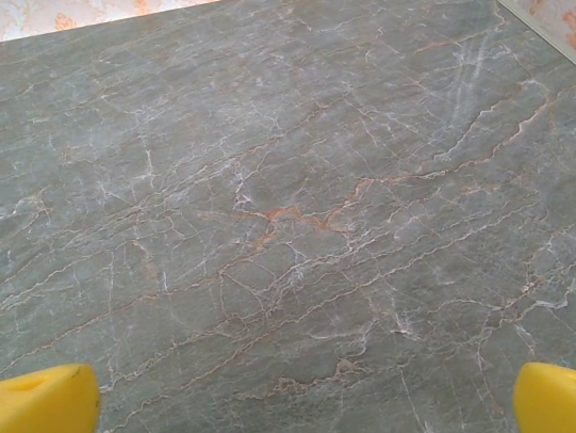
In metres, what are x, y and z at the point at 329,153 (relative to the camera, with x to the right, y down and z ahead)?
(0.023, -0.035, 0.234)

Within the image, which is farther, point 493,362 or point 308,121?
point 308,121

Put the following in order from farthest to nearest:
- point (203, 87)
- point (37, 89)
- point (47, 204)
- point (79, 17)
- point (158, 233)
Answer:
point (79, 17) → point (37, 89) → point (203, 87) → point (47, 204) → point (158, 233)

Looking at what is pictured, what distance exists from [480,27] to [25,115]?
13.03 inches

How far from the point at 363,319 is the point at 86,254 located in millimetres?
137

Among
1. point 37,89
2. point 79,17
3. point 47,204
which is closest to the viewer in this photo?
point 47,204

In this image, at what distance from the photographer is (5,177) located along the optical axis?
9.84 inches

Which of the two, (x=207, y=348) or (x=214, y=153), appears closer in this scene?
(x=207, y=348)

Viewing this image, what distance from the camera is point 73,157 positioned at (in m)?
0.256

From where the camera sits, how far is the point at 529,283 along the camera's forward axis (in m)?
0.169

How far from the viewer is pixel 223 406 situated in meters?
0.152

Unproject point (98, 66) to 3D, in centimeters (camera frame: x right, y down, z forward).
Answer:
(-14.4, -11.4, 32.3)

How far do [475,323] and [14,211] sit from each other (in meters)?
0.239

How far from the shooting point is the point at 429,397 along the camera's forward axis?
14.6cm

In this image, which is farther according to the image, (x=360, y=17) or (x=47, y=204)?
(x=360, y=17)

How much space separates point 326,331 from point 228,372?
4.2 centimetres

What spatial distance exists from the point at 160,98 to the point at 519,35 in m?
0.257

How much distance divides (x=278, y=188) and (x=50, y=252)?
118 millimetres

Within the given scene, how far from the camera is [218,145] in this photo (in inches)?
9.78

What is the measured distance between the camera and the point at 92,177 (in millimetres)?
242

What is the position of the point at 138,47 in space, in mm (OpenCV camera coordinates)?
(-118, -134, 337)

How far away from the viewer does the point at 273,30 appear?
0.332 metres

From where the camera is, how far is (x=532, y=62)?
270 millimetres
